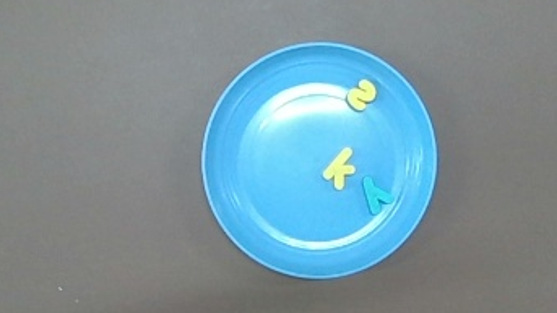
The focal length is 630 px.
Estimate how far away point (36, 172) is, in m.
0.547
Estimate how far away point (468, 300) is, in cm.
57.4
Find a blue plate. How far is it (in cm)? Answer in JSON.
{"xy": [317, 180], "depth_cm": 54.7}
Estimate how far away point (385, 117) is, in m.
0.540
